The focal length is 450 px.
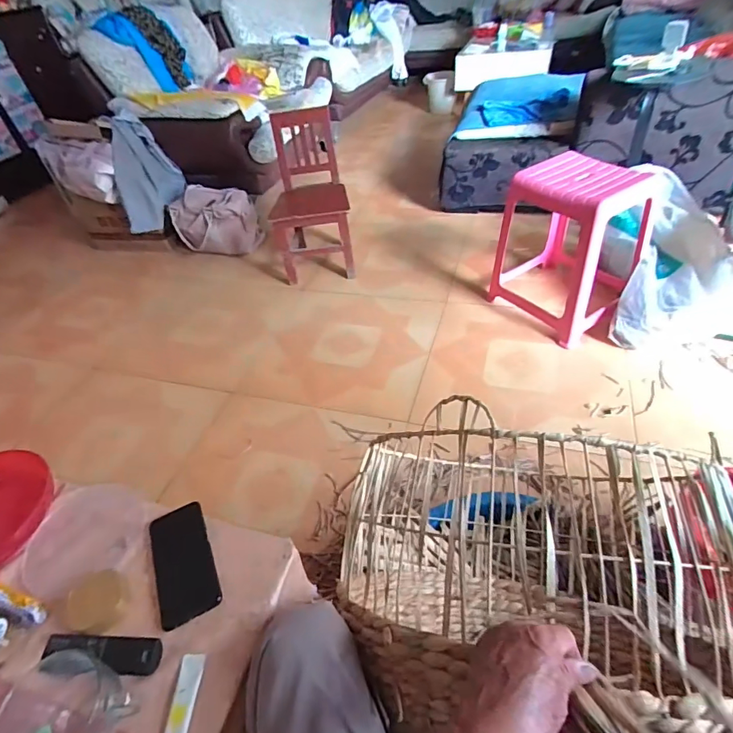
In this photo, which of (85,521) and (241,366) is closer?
(85,521)

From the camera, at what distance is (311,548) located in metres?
1.046

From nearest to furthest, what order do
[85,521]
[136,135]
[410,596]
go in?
[85,521] → [410,596] → [136,135]

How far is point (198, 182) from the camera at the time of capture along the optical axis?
2104 mm

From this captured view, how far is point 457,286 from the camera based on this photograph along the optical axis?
5.667 ft

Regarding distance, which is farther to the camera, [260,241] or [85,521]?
[260,241]

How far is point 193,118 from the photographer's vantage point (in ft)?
6.467

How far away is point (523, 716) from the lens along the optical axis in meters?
0.322

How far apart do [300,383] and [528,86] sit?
192.0 centimetres

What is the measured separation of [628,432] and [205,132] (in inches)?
80.93

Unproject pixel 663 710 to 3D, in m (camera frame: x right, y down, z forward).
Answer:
(0.260, 0.301, 0.390)

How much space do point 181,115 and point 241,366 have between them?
128.5cm

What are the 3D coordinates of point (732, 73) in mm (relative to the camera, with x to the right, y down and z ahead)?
(1272, -1020, 1552)

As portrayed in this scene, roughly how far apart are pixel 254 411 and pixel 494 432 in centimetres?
98.9

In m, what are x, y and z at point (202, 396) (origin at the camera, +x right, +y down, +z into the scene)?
(-0.529, 0.098, 1.443)

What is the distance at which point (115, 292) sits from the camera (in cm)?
188.1

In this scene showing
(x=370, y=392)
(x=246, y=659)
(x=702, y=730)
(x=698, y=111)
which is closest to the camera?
(x=702, y=730)

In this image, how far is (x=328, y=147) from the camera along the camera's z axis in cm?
182.5

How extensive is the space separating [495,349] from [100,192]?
180.7 cm

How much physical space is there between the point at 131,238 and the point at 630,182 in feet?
6.913

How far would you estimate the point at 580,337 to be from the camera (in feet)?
4.633

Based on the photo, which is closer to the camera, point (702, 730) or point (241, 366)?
point (702, 730)

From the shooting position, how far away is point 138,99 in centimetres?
206.4
